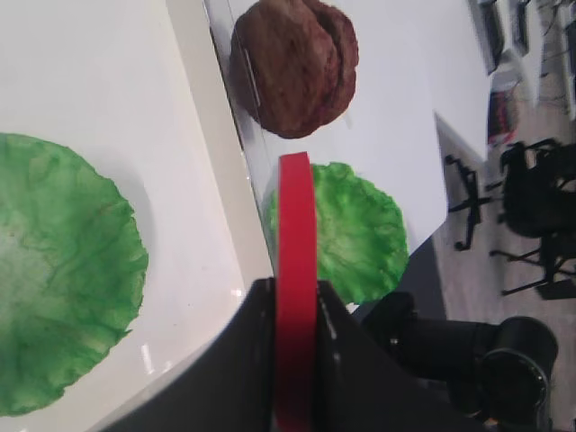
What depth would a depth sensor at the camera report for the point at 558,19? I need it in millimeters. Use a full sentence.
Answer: The z-distance from the camera to the point at 558,19 is 2380 millimetres.
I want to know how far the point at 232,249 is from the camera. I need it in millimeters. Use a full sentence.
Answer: The camera is separated from the point at 232,249 by 322 millimetres.
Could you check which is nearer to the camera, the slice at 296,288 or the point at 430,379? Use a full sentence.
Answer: Of the slice at 296,288 and the point at 430,379, the shallower in depth is the slice at 296,288.
